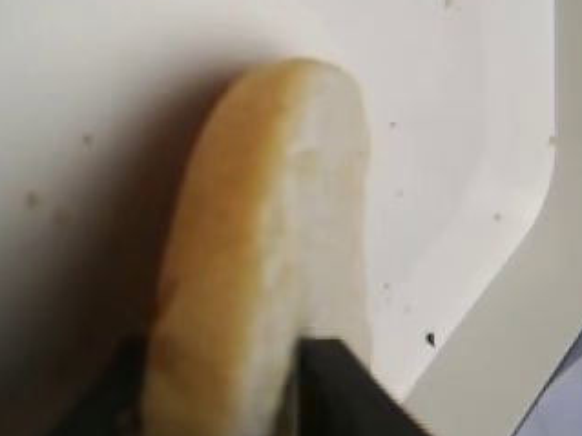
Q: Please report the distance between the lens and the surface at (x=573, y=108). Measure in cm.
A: It's 23.2cm away.
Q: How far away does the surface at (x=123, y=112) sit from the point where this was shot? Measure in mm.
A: That's 116mm.
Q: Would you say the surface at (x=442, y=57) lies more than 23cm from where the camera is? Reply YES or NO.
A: NO.
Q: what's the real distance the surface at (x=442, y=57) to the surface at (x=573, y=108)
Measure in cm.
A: 6.8cm or so.
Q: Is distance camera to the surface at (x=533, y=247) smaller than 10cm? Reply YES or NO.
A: NO.
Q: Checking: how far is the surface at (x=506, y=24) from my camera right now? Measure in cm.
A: Somewhere near 19.5cm.
